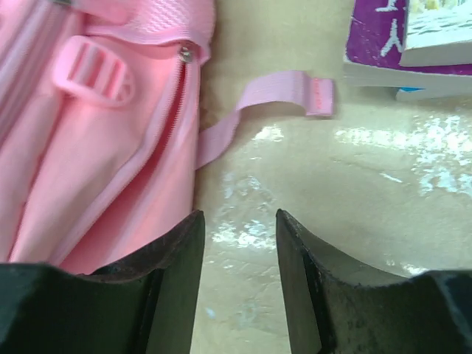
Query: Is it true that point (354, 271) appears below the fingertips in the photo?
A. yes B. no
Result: A
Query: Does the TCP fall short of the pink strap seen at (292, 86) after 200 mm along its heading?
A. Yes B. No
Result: B
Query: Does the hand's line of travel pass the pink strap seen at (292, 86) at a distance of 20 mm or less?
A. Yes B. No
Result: B
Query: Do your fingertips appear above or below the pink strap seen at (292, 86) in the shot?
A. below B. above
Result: A
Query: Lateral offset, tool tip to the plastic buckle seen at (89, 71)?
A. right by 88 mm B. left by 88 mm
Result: B
